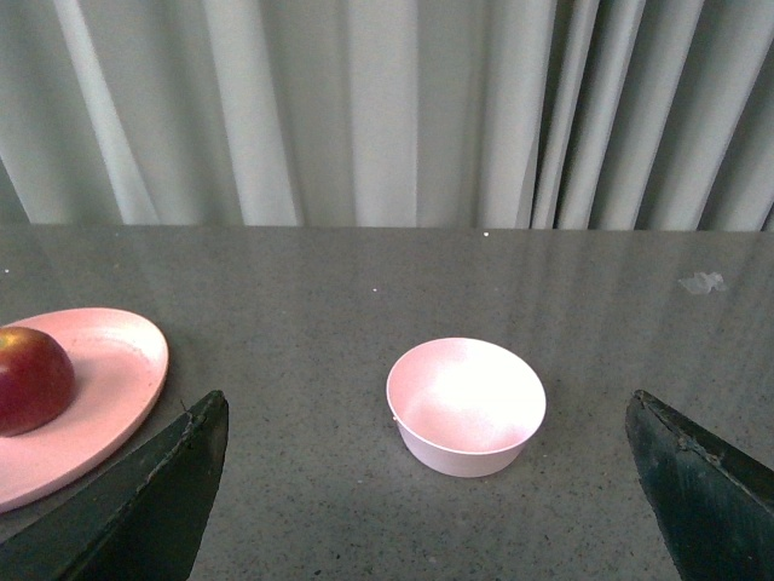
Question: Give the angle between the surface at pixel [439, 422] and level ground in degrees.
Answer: 6

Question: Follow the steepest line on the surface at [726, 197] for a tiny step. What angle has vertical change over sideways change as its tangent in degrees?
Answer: 85

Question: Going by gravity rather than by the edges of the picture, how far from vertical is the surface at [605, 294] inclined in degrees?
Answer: 90

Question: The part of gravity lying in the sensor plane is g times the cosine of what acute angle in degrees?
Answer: 32

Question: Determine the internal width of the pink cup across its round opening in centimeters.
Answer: 11.8

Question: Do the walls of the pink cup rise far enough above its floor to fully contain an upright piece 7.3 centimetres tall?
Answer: no

